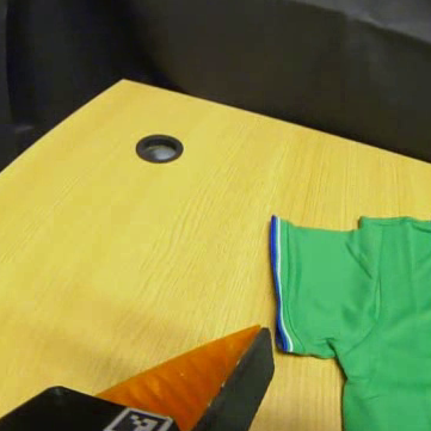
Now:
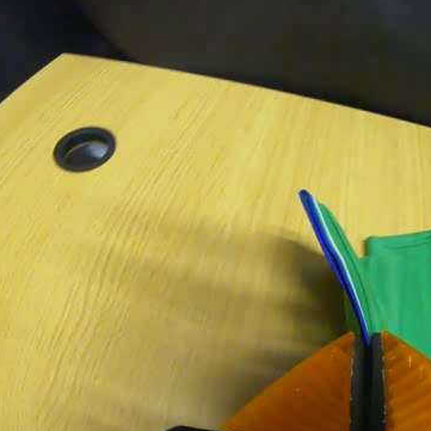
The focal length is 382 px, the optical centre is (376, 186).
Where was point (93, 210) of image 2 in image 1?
[170, 192]
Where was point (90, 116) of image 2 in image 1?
[159, 126]
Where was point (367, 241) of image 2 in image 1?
[359, 220]
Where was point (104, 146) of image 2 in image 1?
[171, 150]
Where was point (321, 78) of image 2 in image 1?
[326, 116]
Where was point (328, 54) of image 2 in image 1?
[333, 98]
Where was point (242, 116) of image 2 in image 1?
[271, 138]
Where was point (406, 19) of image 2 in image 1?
[389, 75]
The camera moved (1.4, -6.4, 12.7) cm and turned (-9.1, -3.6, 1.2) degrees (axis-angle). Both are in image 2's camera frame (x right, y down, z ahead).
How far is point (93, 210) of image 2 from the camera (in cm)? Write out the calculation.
In image 1: (170, 192)
Lens distortion: too large to triangulate
Depth: about 19.9 cm
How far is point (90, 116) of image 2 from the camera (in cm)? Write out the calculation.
In image 1: (159, 126)
Lens distortion: too large to triangulate
Depth: about 25.5 cm
